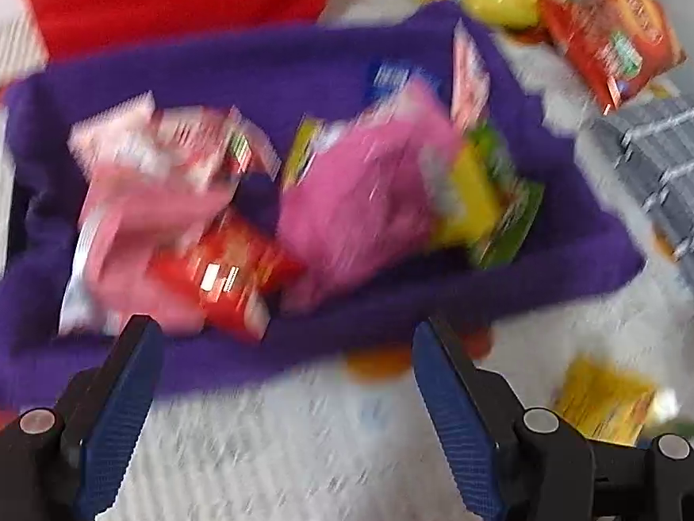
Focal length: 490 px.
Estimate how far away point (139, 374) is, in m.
0.10
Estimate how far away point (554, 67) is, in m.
0.39
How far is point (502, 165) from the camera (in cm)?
23.1
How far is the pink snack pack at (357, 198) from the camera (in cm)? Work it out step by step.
Real span ≈ 6.7 cm
Edge pixels: (322, 148), (400, 259)
Span in the image = √((400 − 322)² + (259 − 148)²) = 136 px
Distance from the camera = focal length × real span / span in the image = 490 × 6.7 / 136 = 24.1 cm
